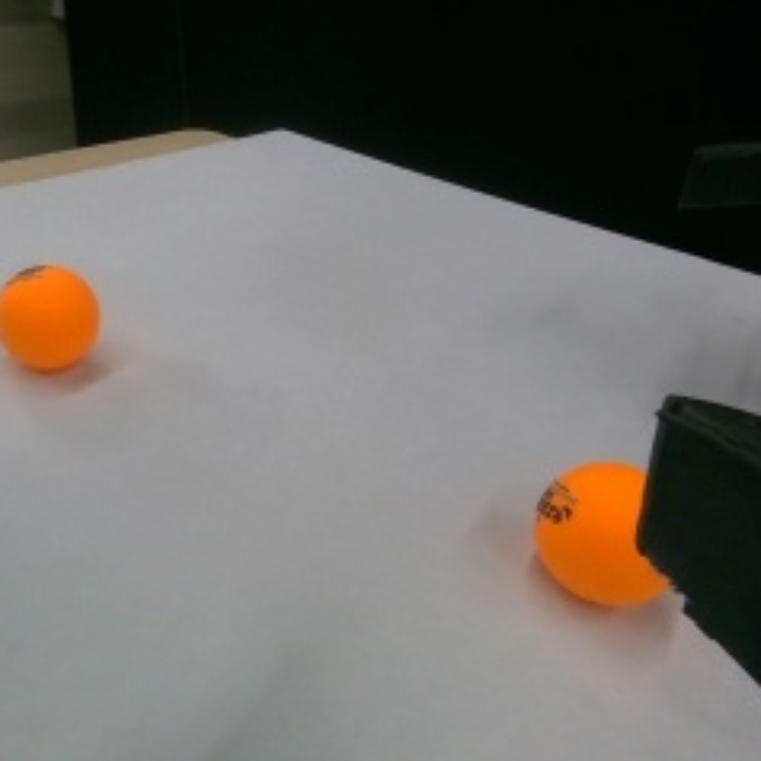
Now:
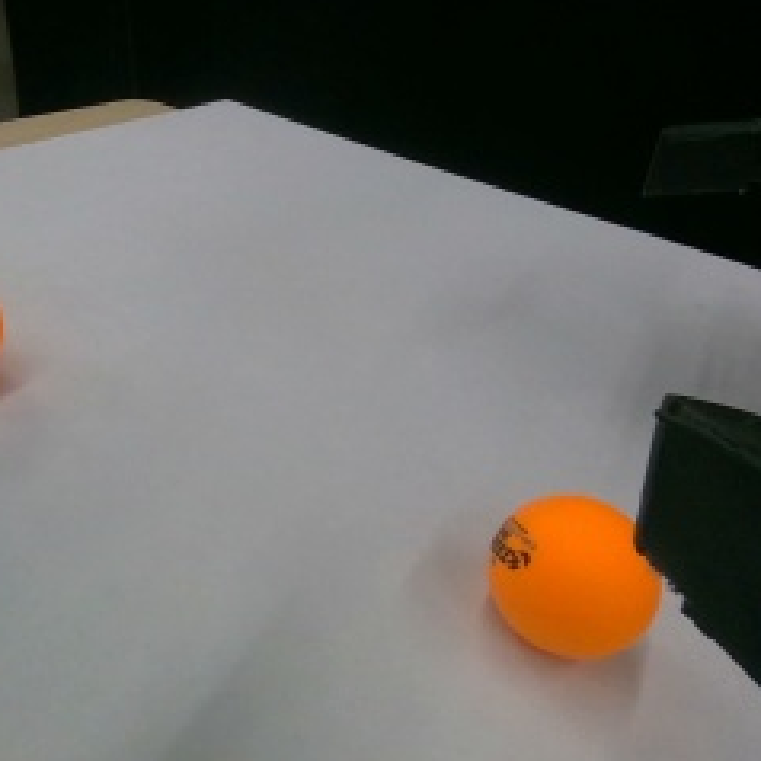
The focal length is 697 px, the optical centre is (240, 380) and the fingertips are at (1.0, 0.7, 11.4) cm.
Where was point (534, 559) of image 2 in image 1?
[575, 512]
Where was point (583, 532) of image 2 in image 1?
[618, 491]
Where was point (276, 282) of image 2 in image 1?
[332, 291]
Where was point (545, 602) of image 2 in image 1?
[584, 553]
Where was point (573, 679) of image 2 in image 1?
[611, 625]
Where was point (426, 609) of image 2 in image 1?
[475, 568]
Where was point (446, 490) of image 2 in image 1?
[494, 467]
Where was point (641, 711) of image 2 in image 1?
[672, 657]
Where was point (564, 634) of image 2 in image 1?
[602, 582]
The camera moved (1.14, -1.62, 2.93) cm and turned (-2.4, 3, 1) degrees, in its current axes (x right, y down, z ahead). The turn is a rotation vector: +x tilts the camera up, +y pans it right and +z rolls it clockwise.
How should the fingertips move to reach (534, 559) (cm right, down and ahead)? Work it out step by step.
In image 1: (575, 512)
Lens distortion: small
With the camera's turn undone = (575, 512) rotated by (2.4, -3, -1) degrees = (531, 474)
Parallax in y = 474 - 559 = -85 px
Pixels from centre = 474 - 380 = 94 px
Depth = (focal length × move down - pixels from centre × move ahead) / parallax = (697 × (-1.62) - 94 × 2.93) / (-85) = (-1129.14 - 275.42) / (-85) = -1404.56 / (-85) = 16.5 cm
Right of the camera = (x - centre x) × depth / focal length = (534 - 240) × 16.5 / 697 = 7.0 cm
Down from the camera = (y - centre y) × depth / focal length = (559 - 380) × 16.5 / 697 = 4.2 cm
Offset = (right, down, depth) - fingertips = (7.0, 4.2, 16.5) - (1.0, 0.7, 11.4) = (6.0, 3.5, 5.1) cm
Is that point where the fingertips would close? no
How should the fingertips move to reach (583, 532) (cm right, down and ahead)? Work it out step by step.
In image 1: (618, 491)
Lens distortion: small
With the camera's turn undone = (618, 491) rotated by (2.4, -3, -1) degrees = (572, 453)
Parallax in y = 453 - 532 = -79 px
Pixels from centre = 453 - 380 = 73 px
Depth = (focal length × move down - pixels from centre × move ahead) / parallax = (697 × (-1.62) - 73 × 2.93) / (-79) = (-1129.14 - 213.89) / (-79) = -1343.03 / (-79) = 17.0 cm
Right of the camera = (x - centre x) × depth / focal length = (583 - 240) × 17.0 / 697 = 8.4 cm
Down from the camera = (y - centre y) × depth / focal length = (532 - 380) × 17.0 / 697 = 3.7 cm
Offset = (right, down, depth) - fingertips = (8.4, 3.7, 17.0) - (1.0, 0.7, 11.4) = (7.4, 3.0, 5.6) cm
Is that point where the fingertips would close? no
